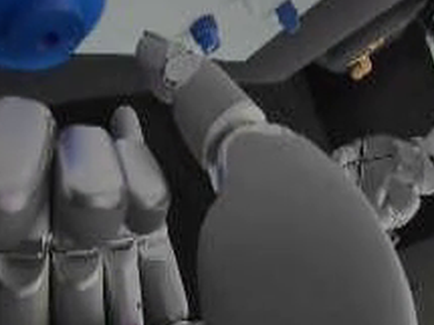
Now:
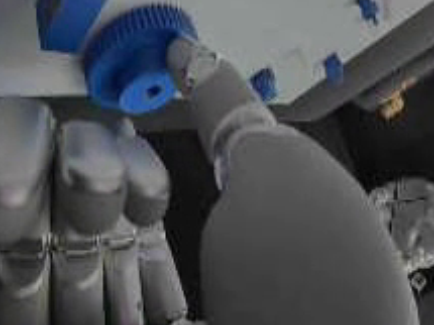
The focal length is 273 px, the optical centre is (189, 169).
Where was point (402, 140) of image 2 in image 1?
[369, 98]
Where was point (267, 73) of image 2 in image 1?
[209, 21]
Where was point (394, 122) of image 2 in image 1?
[362, 83]
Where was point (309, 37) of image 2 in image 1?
out of view
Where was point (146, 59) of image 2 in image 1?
[34, 2]
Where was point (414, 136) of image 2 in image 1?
[382, 96]
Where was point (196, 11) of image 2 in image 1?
out of view
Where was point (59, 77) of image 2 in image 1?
out of view
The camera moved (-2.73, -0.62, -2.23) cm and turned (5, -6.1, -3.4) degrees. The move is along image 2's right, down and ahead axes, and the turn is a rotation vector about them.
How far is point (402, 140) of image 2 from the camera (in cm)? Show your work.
Match in image 1: (369, 98)
Lens distortion: too large to triangulate
Depth by eye ~ 206.9 cm
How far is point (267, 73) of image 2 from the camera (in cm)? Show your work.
Match in image 1: (209, 21)
Lens distortion: too large to triangulate
Depth by eye ~ 22.2 cm
